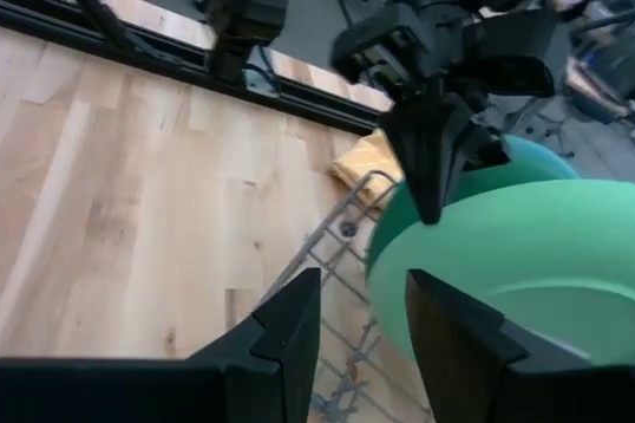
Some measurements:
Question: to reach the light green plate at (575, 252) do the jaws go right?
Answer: Yes

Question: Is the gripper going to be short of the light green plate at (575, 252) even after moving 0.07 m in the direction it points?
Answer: Yes

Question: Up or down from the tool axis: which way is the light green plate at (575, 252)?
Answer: Down

